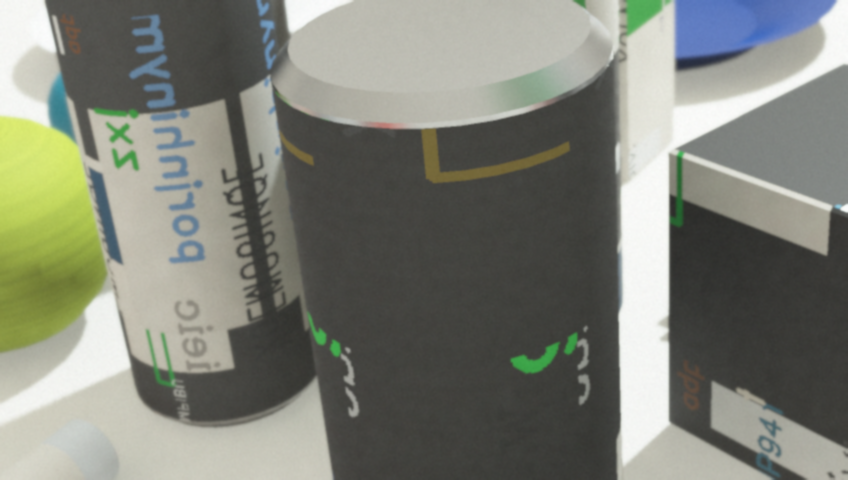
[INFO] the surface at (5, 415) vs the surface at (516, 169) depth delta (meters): 0.135
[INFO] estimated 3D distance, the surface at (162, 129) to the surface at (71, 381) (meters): 0.106
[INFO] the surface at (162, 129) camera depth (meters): 0.310
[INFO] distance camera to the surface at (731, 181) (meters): 0.292
